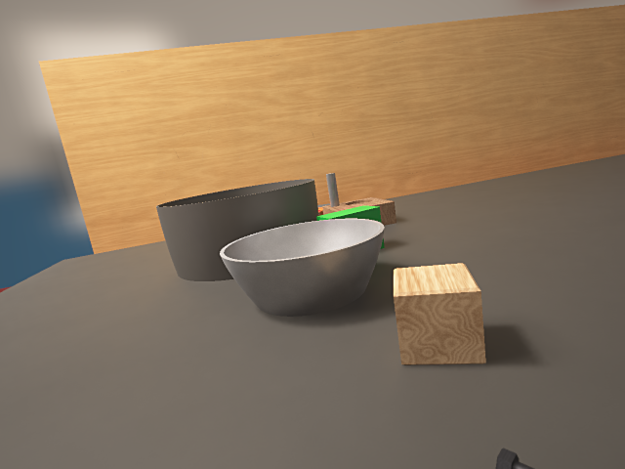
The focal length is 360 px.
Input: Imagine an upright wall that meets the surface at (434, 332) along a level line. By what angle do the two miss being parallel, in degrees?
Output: ~0°
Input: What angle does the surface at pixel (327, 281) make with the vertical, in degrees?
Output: ~23°
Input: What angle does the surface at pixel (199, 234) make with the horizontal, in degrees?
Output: ~88°
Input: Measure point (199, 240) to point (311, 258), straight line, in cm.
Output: ~17.7 cm
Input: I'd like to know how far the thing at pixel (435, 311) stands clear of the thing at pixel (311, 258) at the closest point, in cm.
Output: ~3.7 cm
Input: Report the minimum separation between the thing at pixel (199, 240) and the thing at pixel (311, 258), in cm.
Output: ~1.8 cm
